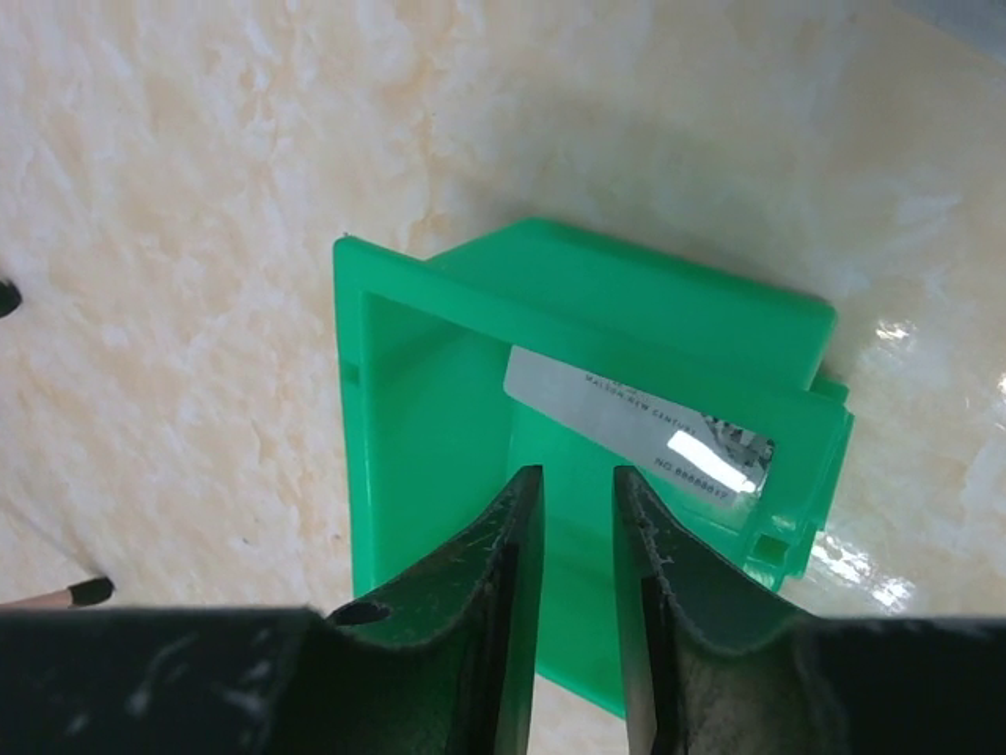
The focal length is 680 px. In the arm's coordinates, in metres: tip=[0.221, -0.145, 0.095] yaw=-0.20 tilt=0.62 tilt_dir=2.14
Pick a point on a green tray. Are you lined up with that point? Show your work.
Green tray: pixel (686, 331)
Going straight down, the gripper lands at: (697, 347)
Gap right in the image ≈ 0.012 m
Gap up in the image ≈ 0.024 m
Image right, in the arm's axes = (cos(yaw), sin(yaw)) = (cos(-0.20), sin(-0.20)) = (0.980, -0.199)
Image up, in the arm's axes = (-sin(yaw), cos(yaw)) = (0.199, 0.980)
Move = gap right * image right + gap up * image up = 0.012 * (0.980, -0.199) + 0.024 * (0.199, 0.980) = (0.017, 0.021) m
Goal = tip + move = (0.221, -0.145) + (0.017, 0.021) = (0.238, -0.124) m
Distance to move = sqrt(0.017^2 + 0.021^2) = 0.027 m
Lined up (within 0.02 m)? 0.027 >= 0.02, so no
